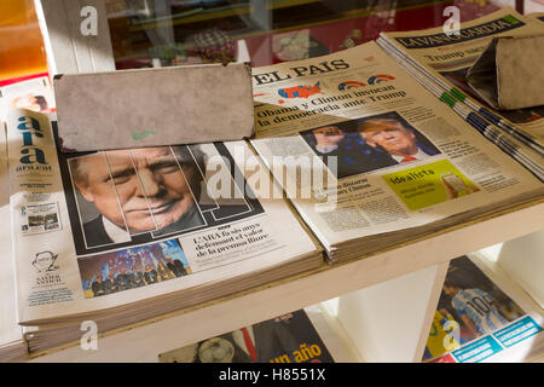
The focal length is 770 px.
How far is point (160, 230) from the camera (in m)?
0.714
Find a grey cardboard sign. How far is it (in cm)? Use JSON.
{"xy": [155, 107], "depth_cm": 77.3}
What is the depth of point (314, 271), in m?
0.713
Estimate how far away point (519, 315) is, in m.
1.019
